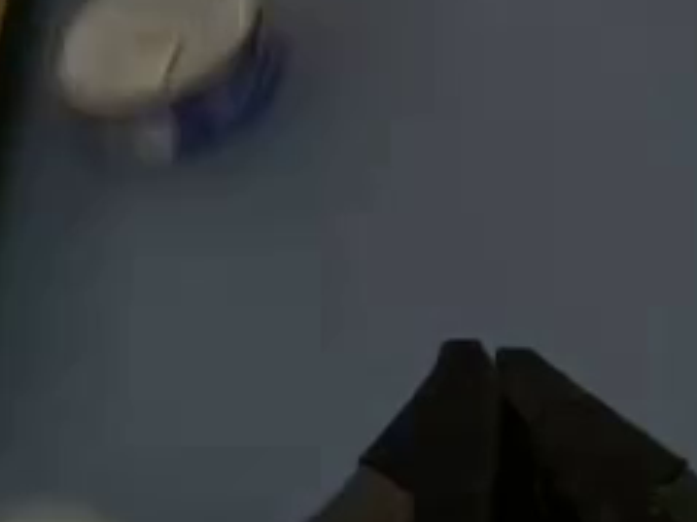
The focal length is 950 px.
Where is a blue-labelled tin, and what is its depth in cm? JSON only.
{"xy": [170, 65], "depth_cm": 34.4}
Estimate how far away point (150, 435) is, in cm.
29.0
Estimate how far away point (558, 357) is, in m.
0.281
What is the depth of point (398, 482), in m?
0.072
